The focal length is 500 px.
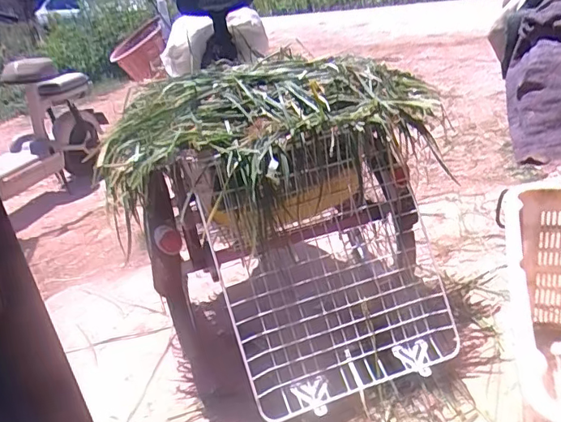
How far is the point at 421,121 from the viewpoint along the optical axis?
1.133 meters

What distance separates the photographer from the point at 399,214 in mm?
1079

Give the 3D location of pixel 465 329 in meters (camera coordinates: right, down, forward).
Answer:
(0.467, 0.297, 1.272)

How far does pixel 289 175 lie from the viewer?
39.44 inches

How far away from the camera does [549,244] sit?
1.157m

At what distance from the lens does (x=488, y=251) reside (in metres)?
1.583

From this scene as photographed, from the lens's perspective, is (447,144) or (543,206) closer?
(543,206)

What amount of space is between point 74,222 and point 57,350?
2.044 metres

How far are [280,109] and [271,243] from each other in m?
0.283

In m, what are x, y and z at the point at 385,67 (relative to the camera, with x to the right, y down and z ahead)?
(0.241, -0.328, 1.156)

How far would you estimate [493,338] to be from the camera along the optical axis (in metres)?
1.241

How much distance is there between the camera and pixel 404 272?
105.4cm

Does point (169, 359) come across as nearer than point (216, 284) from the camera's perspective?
Yes

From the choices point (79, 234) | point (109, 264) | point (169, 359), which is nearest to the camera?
point (169, 359)

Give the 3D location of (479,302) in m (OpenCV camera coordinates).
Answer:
(0.541, 0.248, 1.371)

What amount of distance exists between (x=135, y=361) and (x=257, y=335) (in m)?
0.498

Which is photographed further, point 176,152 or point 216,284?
point 216,284

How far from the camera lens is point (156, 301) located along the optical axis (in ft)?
4.922

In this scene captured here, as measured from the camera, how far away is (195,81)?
1075 millimetres

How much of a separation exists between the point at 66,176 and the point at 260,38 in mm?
1666

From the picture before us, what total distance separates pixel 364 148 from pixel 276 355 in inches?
17.92

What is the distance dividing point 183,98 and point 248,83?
14.3 centimetres

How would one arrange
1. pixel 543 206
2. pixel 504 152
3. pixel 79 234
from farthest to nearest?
pixel 504 152, pixel 79 234, pixel 543 206
